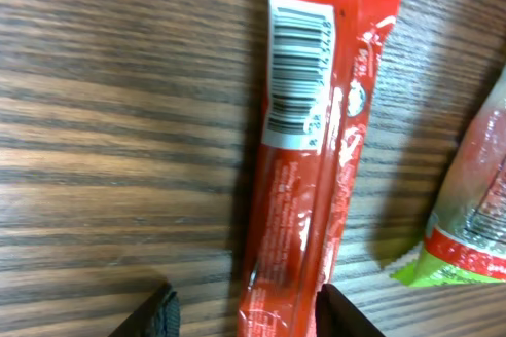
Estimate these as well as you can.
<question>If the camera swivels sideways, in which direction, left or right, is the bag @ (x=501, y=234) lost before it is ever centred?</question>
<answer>Left.</answer>
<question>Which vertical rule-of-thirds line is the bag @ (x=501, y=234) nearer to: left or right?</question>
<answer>Right.</answer>
